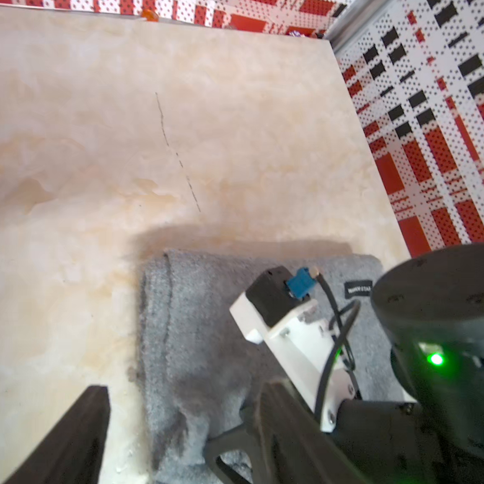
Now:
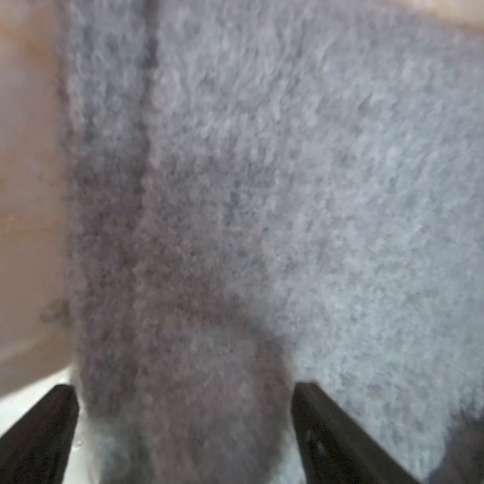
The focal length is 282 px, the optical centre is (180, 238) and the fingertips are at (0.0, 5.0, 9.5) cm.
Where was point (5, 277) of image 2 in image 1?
[116, 362]
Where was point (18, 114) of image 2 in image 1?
[124, 303]
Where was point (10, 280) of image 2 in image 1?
[118, 364]
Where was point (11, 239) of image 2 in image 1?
[119, 348]
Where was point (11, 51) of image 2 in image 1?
[125, 283]
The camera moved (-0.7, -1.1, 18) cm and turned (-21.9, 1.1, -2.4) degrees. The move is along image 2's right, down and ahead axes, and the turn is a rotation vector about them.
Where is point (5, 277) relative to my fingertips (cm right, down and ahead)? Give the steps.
Match in image 1: (116, 362)
Lens distortion: small
Corrected for the turn = (116, 362) rotated by (21.9, -1.1, 2.4) degrees = (113, 245)
Shift in x = 113 - 5 = 108 px
Pixels from centre = 113 - 180 = -67 px
Depth = (focal length · move right - pixels from centre · move ahead) / shift = (282 · (-0.7) - (-67) · 18) / 108 = (-197.4 - (-1206)) / 108 = 1008.6 / 108 = 9.3 cm
Right of the camera = (x - centre x) · depth / focal length = (5 - 180) · 9.3 / 282 = -5.8 cm
Down from the camera = (y - centre y) · depth / focal length = (277 - 238) · 9.3 / 282 = 1.3 cm
Offset = (right, down, depth) - fingertips = (-5.8, 1.3, 9.3) - (0.0, 5.0, 9.5) = (-5.8, -3.7, -0.2) cm
Would the fingertips close on that exact spot? no
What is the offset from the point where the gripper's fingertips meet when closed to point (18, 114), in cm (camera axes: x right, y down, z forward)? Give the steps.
Match in image 1: (124, 303)
Lens distortion: small
Corrected for the turn = (124, 303) rotated by (21.9, -1.1, 2.4) degrees = (119, 191)
Shift in x = 119 - 18 = 101 px
Pixels from centre = 119 - 180 = -61 px
Depth = (focal length · move right - pixels from centre · move ahead) / shift = (282 · (-0.7) - (-61) · 18) / 101 = (-197.4 - (-1098)) / 101 = 900.6 / 101 = 8.9 cm
Right of the camera ≈ -5.2 cm
Down from the camera ≈ -3.7 cm
Offset = (right, down, depth) - fingertips = (-5.2, -3.7, 8.9) - (0.0, 5.0, 9.5) = (-5.2, -8.7, -0.6) cm
Would the fingertips close on that exact spot? no
